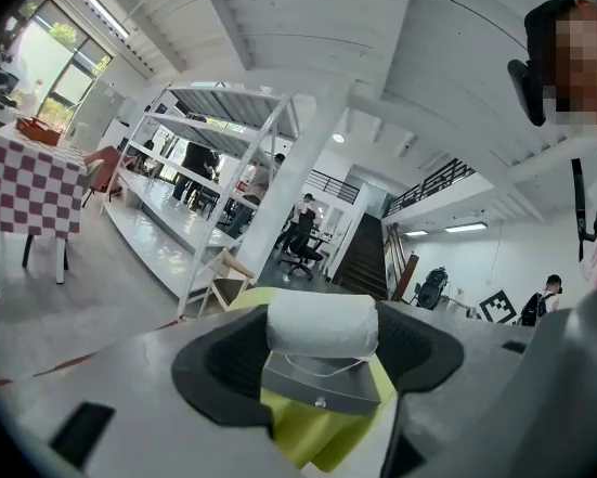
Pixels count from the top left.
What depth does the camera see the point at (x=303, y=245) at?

Somewhere near 2691 millimetres.

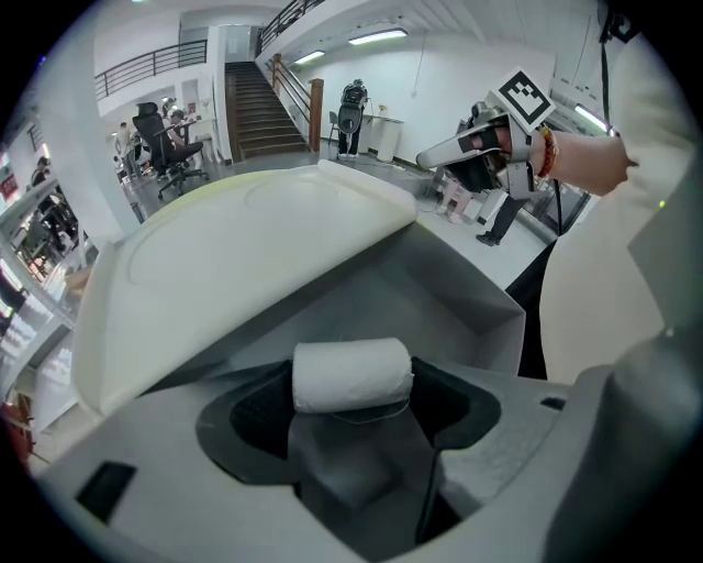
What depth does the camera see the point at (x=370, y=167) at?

Somewhere near 2155 millimetres.

